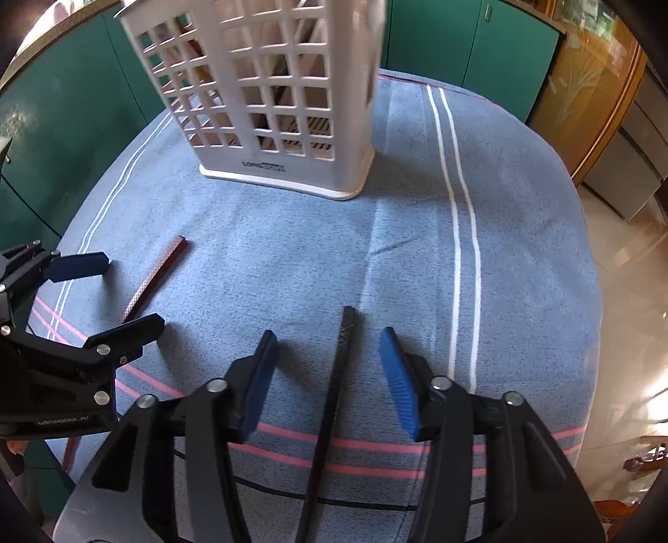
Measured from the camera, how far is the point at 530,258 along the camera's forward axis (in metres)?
0.139

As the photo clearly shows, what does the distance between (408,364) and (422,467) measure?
0.066 m

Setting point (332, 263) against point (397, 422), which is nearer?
point (397, 422)

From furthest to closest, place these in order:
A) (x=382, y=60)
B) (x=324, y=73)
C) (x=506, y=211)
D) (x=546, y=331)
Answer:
1. (x=382, y=60)
2. (x=506, y=211)
3. (x=546, y=331)
4. (x=324, y=73)

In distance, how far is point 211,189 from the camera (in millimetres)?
174

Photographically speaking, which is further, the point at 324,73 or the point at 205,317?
the point at 205,317

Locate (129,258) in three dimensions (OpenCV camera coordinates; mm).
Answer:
(-152, -10, 150)

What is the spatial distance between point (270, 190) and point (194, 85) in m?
0.092

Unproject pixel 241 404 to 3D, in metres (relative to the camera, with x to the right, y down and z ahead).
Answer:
(-0.028, 0.041, 0.069)

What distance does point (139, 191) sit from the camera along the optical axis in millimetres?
179

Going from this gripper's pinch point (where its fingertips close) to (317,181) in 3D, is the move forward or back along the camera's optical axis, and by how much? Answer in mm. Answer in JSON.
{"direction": "forward", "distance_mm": 28}

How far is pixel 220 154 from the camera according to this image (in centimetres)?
15.8

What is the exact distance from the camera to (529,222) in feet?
0.493

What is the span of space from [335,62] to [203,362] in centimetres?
15.8

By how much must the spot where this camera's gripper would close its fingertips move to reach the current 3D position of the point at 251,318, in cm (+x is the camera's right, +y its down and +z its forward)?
(-4.4, -1.1, 0.3)

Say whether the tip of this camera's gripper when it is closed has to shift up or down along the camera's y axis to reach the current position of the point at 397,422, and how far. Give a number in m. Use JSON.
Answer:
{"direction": "down", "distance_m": 0.037}

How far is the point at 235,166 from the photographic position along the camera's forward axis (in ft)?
0.546

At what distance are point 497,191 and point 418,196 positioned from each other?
71 millimetres

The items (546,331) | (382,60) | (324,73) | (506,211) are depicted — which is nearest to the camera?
(324,73)

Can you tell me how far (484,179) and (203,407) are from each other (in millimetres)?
221

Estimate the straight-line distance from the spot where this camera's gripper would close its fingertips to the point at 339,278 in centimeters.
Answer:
3.5

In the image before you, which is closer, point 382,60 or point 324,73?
point 324,73

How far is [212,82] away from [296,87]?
0.167 feet

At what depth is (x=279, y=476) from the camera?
9.6 centimetres

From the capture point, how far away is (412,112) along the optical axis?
201 millimetres

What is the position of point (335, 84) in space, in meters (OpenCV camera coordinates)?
(0.002, -0.081, 0.090)

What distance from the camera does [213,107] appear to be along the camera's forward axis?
0.117m
